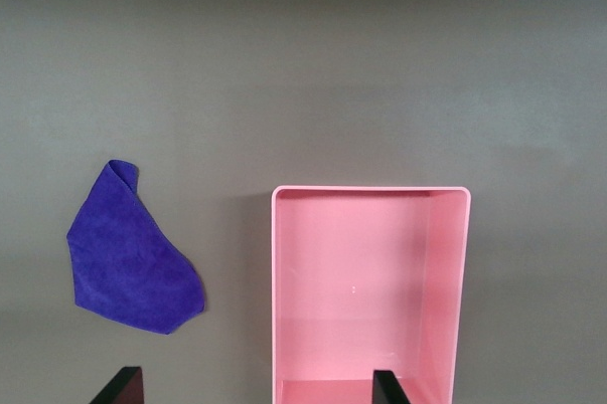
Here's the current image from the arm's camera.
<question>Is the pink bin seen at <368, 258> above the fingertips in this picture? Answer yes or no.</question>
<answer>Yes.</answer>
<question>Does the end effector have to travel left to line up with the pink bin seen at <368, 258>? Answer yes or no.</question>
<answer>No.</answer>
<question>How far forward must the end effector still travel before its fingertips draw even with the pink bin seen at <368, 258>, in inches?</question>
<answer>I'd say 16.3 inches.</answer>
